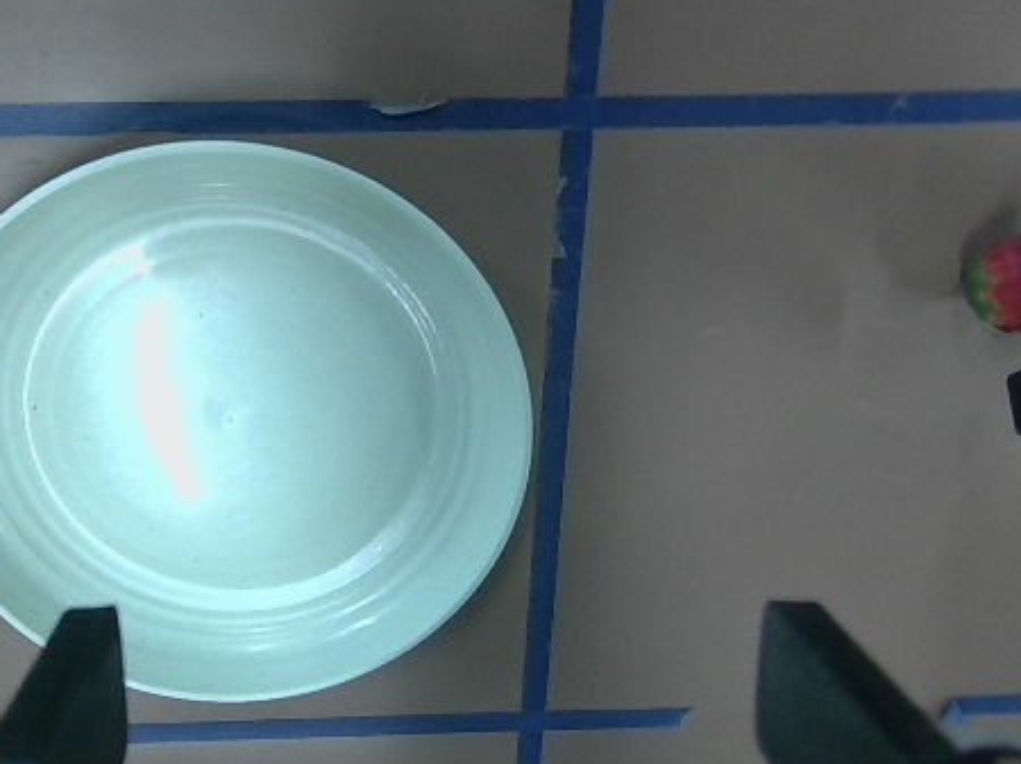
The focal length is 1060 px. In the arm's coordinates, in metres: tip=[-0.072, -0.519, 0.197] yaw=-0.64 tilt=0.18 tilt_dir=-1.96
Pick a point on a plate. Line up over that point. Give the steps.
Plate: at (221, 397)
Spot straight below the gripper: (383, 274)
Offset right in the picture ≈ -0.054 m
Offset up in the picture ≈ -0.043 m
Picture right, in the arm's axes = (cos(yaw), sin(yaw)) = (cos(-0.64), sin(-0.64)) = (0.802, -0.597)
Picture up, in the arm's axes = (-sin(yaw), cos(yaw)) = (0.597, 0.802)
Move = offset right * picture right + offset up * picture up = -0.054 * (0.802, -0.597) + (-0.043) * (0.597, 0.802) = (-0.069, -0.002) m
Target = tip + move = (-0.072, -0.519) + (-0.069, -0.002) = (-0.141, -0.521) m
Distance to move = sqrt((-0.069)^2 + (-0.002)^2) = 0.069 m
Lined up before moving (within 0.02 m)? 0.069 >= 0.02, so no
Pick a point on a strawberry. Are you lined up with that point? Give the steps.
Strawberry: at (1017, 282)
Spot straight below the gripper: (383, 274)
Offset right in the picture ≈ 0.199 m
Offset up in the picture ≈ -0.005 m
Picture right, in the arm's axes = (cos(yaw), sin(yaw)) = (cos(-0.64), sin(-0.64)) = (0.802, -0.597)
Picture up, in the arm's axes = (-sin(yaw), cos(yaw)) = (0.597, 0.802)
Move = offset right * picture right + offset up * picture up = 0.199 * (0.802, -0.597) + (-0.005) * (0.597, 0.802) = (0.157, -0.123) m
Target = tip + move = (-0.072, -0.519) + (0.157, -0.123) = (0.085, -0.642) m
Distance to move = sqrt(0.157^2 + (-0.123)^2) = 0.199 m
Lined up (within 0.02 m)? 0.199 >= 0.02, so no
